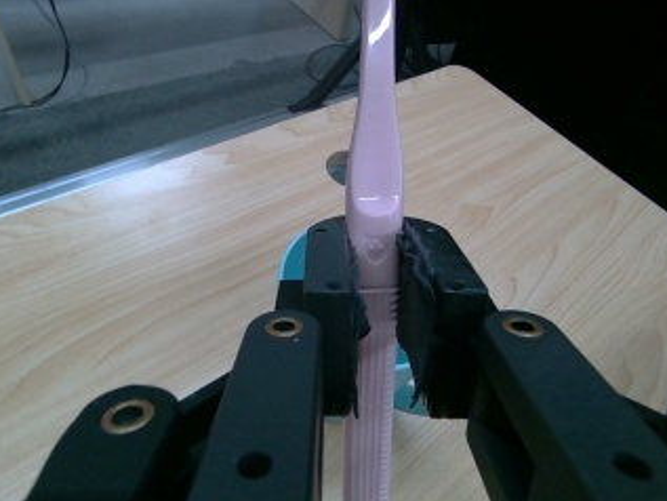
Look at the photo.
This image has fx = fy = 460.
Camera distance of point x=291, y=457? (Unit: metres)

around 0.051 m

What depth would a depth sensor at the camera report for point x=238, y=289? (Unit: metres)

around 0.323 m

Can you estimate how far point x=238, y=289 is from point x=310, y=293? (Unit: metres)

around 0.253 m

